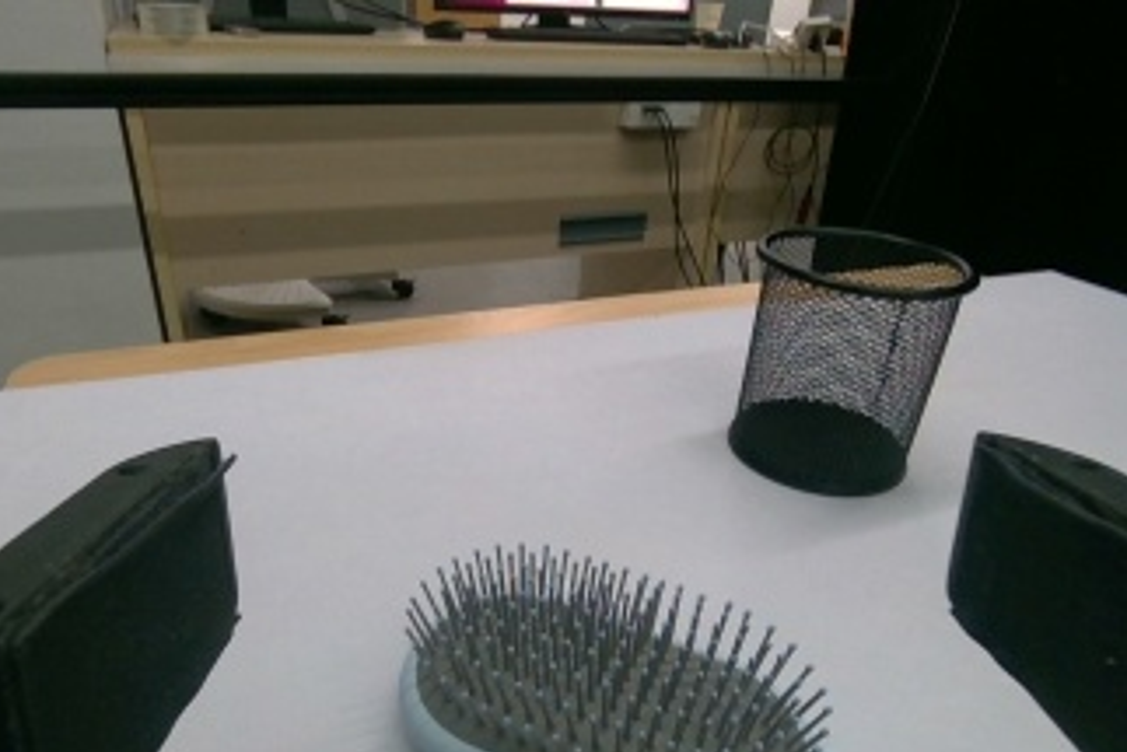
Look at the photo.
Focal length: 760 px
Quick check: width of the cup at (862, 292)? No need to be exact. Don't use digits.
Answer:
Seven centimetres.
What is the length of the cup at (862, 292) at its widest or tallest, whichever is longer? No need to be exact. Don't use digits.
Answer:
Thirteen centimetres.
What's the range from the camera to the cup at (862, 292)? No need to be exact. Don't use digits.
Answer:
Twenty-nine centimetres.
